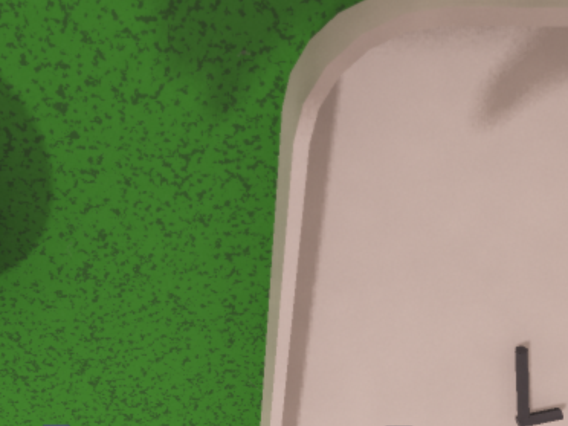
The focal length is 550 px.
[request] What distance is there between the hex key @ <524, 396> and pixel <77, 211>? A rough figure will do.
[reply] 19 cm
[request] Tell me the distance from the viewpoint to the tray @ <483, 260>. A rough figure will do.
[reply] 20 cm
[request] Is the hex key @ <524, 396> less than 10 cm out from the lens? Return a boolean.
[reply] False
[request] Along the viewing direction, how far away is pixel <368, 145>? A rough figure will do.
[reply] 17 cm
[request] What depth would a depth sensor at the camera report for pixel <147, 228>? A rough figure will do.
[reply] 18 cm
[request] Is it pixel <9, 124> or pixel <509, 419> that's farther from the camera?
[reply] Pixel <509, 419>
